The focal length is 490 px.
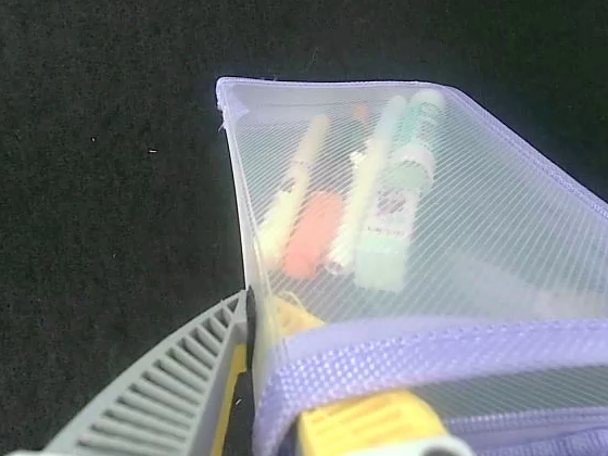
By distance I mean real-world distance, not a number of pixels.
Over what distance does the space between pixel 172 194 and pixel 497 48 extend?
249 mm

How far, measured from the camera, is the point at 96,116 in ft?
0.972

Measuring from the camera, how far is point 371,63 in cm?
33.1

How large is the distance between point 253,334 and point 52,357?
195 mm

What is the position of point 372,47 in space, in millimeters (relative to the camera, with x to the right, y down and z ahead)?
(47, -122, 334)

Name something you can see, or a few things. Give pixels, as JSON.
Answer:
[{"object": "purple pouch", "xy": [491, 227]}]

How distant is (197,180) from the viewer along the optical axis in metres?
0.301

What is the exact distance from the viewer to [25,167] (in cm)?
28.6

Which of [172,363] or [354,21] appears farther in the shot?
[354,21]

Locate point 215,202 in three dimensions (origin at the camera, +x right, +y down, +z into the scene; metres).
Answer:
(-0.054, -0.016, 0.301)

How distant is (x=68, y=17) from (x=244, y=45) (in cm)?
10.4

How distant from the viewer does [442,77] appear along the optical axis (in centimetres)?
34.0

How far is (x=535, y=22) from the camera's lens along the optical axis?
0.360 metres

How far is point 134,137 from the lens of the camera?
299 mm

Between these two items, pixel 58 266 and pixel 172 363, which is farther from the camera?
pixel 58 266

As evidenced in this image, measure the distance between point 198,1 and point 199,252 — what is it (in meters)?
0.159

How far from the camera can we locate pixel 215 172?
0.304 m
